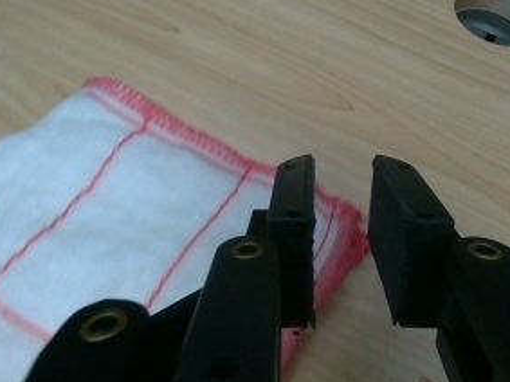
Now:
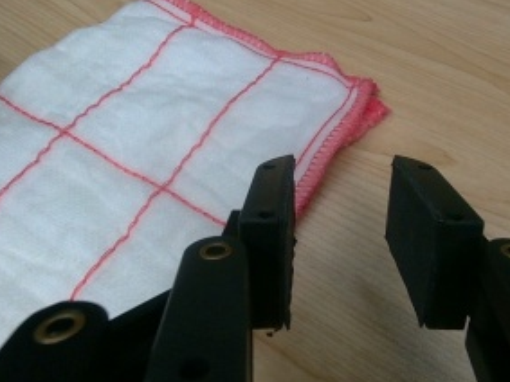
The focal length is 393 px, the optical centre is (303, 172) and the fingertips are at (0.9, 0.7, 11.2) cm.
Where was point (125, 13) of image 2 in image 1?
[63, 113]
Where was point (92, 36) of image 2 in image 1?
[22, 149]
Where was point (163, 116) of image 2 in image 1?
[104, 269]
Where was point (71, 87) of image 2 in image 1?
out of view
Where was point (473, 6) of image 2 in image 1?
[465, 88]
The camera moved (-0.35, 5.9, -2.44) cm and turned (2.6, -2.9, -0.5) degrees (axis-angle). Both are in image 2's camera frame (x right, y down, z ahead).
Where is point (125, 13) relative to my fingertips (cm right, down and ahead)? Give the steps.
In image 1: (63, 113)
Lens distortion: small
With the camera's turn undone = (63, 113) rotated by (-2.6, 2.9, 0.5) degrees = (91, 131)
Parallax in y = 131 - 13 = 118 px
Pixels from centre = 131 - 172 = -41 px
Depth = (focal length * move down - pixels from centre * move ahead) / parallax = (393 * 5.9 - (-41) * (-2.44)) / 118 = (2318.7 - 100.04) / 118 = 2218.66 / 118 = 18.8 cm
Right of the camera = (x - centre x) * depth / focal length = (125 - 303) * 18.8 / 393 = -8.5 cm
Down from the camera = (y - centre y) * depth / focal length = (13 - 172) * 18.8 / 393 = -7.6 cm
From the fingertips = (right, down, depth) - fingertips = (-8.5, -7.6, 18.8) - (0.9, 0.7, 11.2) = (-9.4, -8.3, 7.6) cm
If I closed now, would that point be between the fingertips? no
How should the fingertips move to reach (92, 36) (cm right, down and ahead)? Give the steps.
In image 1: (22, 149)
Lens distortion: small
With the camera's turn undone = (22, 149) rotated by (-2.6, 2.9, 0.5) degrees = (52, 165)
Parallax in y = 165 - 36 = 129 px
Pixels from centre = 165 - 172 = -7 px
Depth = (focal length * move down - pixels from centre * move ahead) / parallax = (393 * 5.9 - (-7) * (-2.44)) / 129 = (2318.7 - 17.08) / 129 = 2301.62 / 129 = 17.8 cm
Right of the camera = (x - centre x) * depth / focal length = (92 - 303) * 17.8 / 393 = -9.6 cm
Down from the camera = (y - centre y) * depth / focal length = (36 - 172) * 17.8 / 393 = -6.2 cm
From the fingertips = (right, down, depth) - fingertips = (-9.6, -6.2, 17.8) - (0.9, 0.7, 11.2) = (-10.5, -6.9, 6.6) cm
If I closed now, would that point be between the fingertips? no
